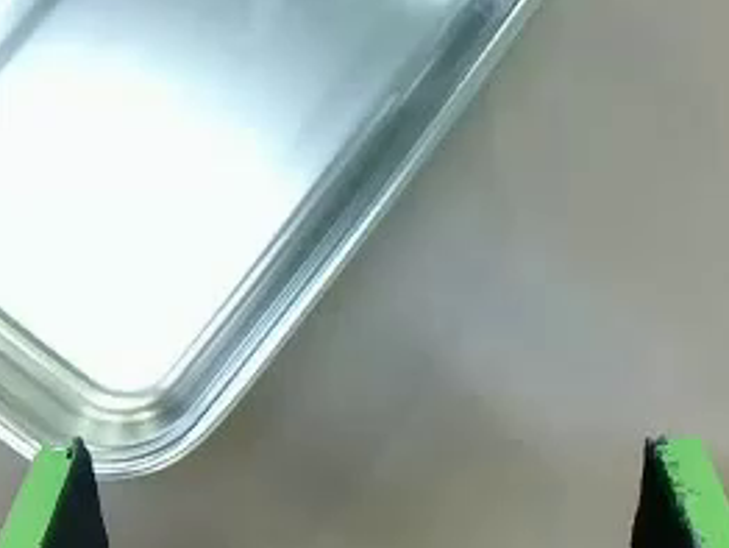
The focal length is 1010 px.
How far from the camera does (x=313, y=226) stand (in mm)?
250

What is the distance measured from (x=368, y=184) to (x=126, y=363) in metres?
0.076

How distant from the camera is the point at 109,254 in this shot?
250mm

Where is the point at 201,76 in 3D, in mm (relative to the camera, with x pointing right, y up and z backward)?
(-42, 51, -257)

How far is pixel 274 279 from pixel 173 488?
6.0cm

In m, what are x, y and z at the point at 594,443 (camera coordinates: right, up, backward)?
(0.063, -0.047, -0.271)

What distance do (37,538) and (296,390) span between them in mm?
145

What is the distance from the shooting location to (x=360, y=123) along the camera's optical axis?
0.263 metres

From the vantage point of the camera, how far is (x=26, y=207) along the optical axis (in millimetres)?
247

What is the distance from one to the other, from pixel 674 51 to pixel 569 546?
0.474ft

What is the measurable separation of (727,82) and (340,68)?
0.384ft

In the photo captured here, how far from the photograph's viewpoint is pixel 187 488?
0.828 ft

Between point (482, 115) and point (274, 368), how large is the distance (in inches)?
3.47

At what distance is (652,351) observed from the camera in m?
0.275

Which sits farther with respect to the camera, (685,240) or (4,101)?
(685,240)

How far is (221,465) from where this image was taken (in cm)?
25.4

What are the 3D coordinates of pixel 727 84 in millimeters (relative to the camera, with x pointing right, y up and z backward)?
(109, 54, -284)

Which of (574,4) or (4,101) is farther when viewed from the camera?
(574,4)

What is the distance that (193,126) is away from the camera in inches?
10.07

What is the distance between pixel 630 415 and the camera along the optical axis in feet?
0.897
